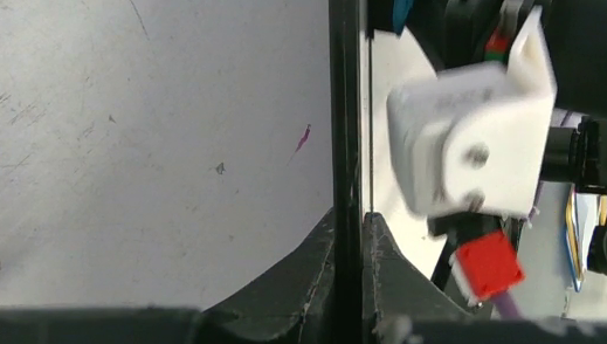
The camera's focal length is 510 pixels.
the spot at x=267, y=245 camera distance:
10 inches
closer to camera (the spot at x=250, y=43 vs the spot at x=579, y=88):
The spot at x=579, y=88
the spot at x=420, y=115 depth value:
6 inches
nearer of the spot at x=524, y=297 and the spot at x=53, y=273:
The spot at x=53, y=273
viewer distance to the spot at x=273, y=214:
10 inches
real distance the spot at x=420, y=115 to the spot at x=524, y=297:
23 inches
